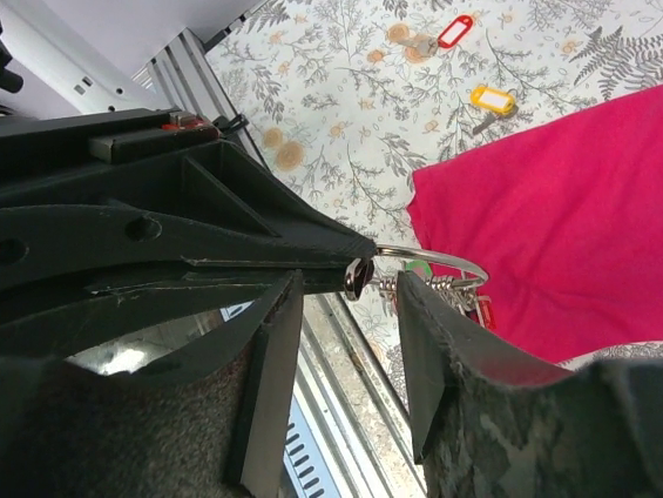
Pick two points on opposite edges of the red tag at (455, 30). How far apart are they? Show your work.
Actual span: about 4.7 cm
Opposite edges: (441, 46), (468, 17)
Apparent span = sqrt((468 - 441)^2 + (46 - 17)^2) = 40 px
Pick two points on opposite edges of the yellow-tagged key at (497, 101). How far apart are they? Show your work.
Actual span: about 4.9 cm
Opposite edges: (471, 92), (513, 107)
Apparent span = sqrt((513 - 471)^2 + (107 - 92)^2) = 45 px
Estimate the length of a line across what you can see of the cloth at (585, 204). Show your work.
Actual span: about 21.1 cm
Opposite edges: (560, 120), (626, 343)
Apparent span = sqrt((626 - 560)^2 + (343 - 120)^2) = 233 px
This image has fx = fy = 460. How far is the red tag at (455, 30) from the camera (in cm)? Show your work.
Depth = focal length * actual span / apparent span = 460 * 4.7 / 40 = 54.0 cm
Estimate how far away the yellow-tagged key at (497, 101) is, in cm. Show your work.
Depth = focal length * actual span / apparent span = 460 * 4.9 / 45 = 50.1 cm
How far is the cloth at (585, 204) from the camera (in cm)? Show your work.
Depth = focal length * actual span / apparent span = 460 * 21.1 / 233 = 41.7 cm
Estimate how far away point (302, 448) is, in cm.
45.0
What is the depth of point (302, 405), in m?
0.46
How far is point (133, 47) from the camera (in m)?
0.71
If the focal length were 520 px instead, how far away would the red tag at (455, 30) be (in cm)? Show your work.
Depth = focal length * actual span / apparent span = 520 * 4.7 / 40 = 61.1 cm
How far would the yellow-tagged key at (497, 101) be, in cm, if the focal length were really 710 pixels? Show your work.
Depth = focal length * actual span / apparent span = 710 * 4.9 / 45 = 77.3 cm
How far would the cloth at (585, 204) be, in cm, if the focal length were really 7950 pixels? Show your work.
Depth = focal length * actual span / apparent span = 7950 * 21.1 / 233 = 719.9 cm
